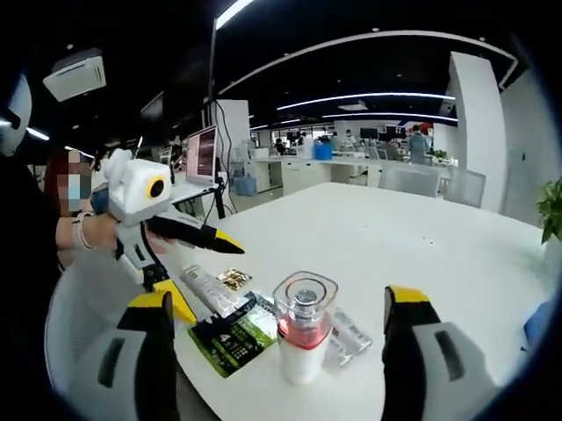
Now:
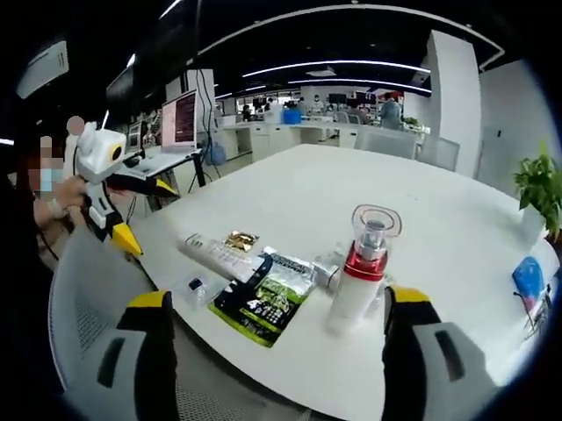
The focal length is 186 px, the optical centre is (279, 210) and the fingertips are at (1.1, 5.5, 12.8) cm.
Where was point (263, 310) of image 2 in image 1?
[231, 345]
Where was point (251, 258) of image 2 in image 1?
[238, 296]
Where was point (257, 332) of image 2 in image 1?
[220, 363]
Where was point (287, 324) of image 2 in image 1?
[247, 363]
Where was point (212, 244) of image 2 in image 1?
[205, 277]
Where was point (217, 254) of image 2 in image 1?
[207, 288]
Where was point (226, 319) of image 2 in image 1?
[199, 345]
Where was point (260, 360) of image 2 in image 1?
[214, 386]
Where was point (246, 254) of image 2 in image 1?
[234, 292]
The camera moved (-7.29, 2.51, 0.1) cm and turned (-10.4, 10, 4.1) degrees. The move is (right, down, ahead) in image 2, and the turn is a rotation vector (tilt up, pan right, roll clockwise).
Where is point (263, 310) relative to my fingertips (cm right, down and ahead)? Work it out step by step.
Same point in image 1: (231, 345)
Lens distortion: too large to triangulate
Depth by eye ≈ 22.8 cm
Right of the camera ≈ -2.2 cm
Down from the camera ≈ 13.8 cm
From the fingertips = (right, down, depth) - fingertips = (-2.2, 13.8, 22.8) - (1.1, 5.5, 12.8) = (-3.3, 8.3, 10.0) cm
If I closed now, would that point be between the fingertips? no
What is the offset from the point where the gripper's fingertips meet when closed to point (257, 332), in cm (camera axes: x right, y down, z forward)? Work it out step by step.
Same point in image 1: (220, 363)
Lens distortion: too large to triangulate
Depth by eye ≈ 19.8 cm
Right of the camera ≈ -2.7 cm
Down from the camera ≈ 15.7 cm
From the fingertips = (right, down, depth) - fingertips = (-2.7, 15.7, 19.8) - (1.1, 5.5, 12.8) = (-3.8, 10.2, 7.0) cm
If I closed now, would that point be between the fingertips? no
